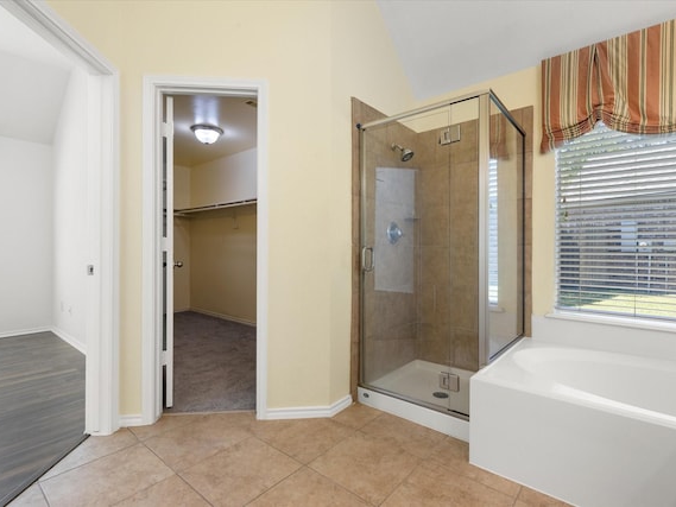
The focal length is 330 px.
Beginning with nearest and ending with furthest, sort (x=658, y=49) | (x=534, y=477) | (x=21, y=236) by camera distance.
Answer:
(x=534, y=477)
(x=658, y=49)
(x=21, y=236)

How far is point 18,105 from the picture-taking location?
12.3ft

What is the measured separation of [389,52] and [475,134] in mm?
1238

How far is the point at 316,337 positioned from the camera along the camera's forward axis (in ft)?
7.04

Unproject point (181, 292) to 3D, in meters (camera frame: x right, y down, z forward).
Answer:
(-2.72, 0.68, 5.83)

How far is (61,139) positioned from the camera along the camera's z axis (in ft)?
13.0

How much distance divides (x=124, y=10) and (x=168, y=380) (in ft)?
7.52

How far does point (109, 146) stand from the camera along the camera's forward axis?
1.94m

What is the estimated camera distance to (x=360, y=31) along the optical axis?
238 centimetres

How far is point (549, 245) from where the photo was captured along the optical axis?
7.76ft

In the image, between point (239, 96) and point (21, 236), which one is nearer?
point (239, 96)

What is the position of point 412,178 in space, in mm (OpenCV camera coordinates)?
(573, -569, 2500)

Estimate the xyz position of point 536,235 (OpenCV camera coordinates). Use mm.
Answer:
(1473, -133, 2415)

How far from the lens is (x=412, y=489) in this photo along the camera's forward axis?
1.47 metres

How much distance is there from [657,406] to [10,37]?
5.52m

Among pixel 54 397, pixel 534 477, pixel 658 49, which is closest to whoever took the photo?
pixel 534 477

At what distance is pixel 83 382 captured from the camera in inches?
108

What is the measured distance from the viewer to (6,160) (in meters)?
4.05

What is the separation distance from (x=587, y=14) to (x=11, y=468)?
13.5ft

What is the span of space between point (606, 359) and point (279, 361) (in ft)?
6.59

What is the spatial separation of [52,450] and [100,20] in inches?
94.3

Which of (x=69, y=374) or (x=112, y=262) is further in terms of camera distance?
(x=69, y=374)
